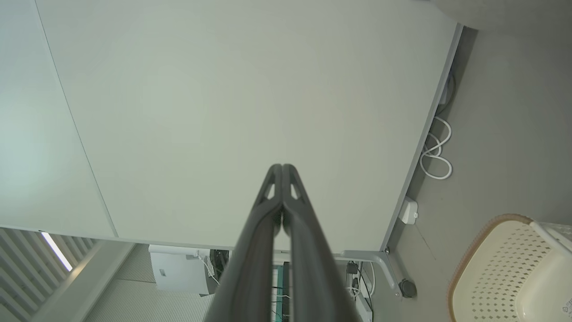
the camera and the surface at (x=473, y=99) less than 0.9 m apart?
yes

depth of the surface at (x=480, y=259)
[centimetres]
approx. 39.6 cm

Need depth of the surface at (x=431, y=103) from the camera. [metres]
approx. 0.642 m

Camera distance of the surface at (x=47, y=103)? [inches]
approx. 26.0 in

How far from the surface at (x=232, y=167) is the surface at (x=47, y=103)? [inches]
approx. 24.5 in

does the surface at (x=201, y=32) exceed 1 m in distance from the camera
no

